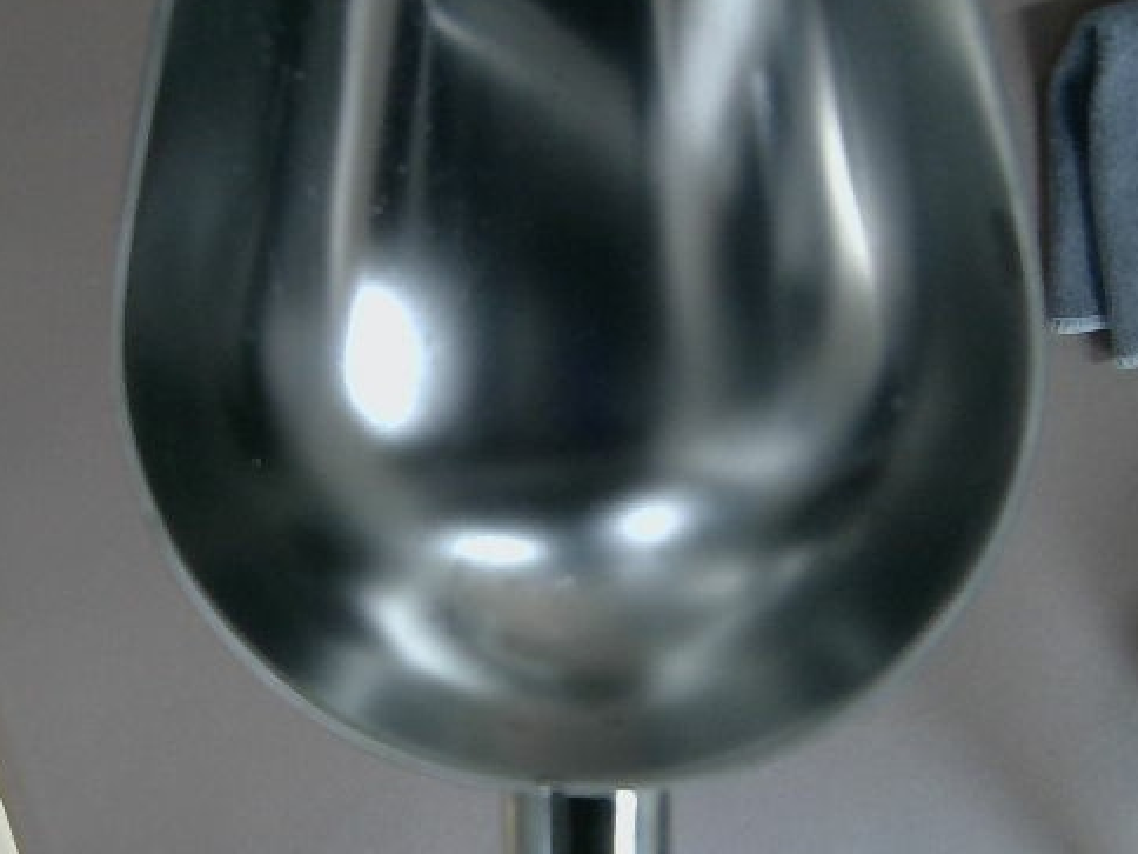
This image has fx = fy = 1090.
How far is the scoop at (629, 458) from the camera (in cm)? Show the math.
True size: about 11.1 cm
Endpoints: (139, 458), (1019, 458)
Apparent size = 1019 - 139 = 880 px
Distance = focal length * true size / apparent size = 1090 * 11.1 / 880 = 13.7 cm
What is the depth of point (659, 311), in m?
0.138
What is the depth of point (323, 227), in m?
0.137
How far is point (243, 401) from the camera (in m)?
0.137
